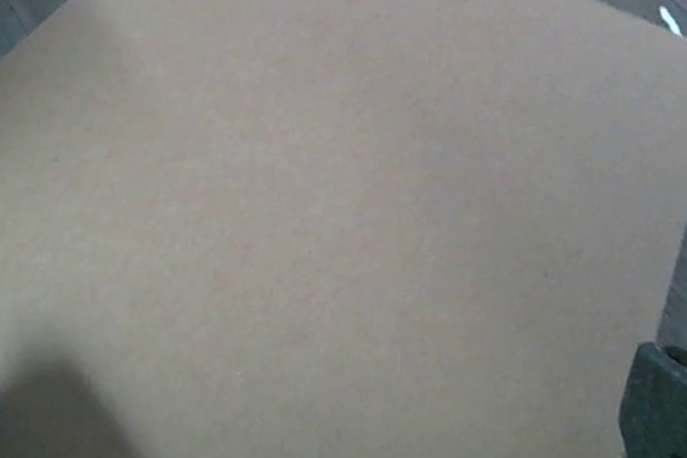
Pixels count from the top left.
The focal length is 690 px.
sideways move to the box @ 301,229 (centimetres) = 0.1 left
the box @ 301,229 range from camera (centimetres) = 13.2
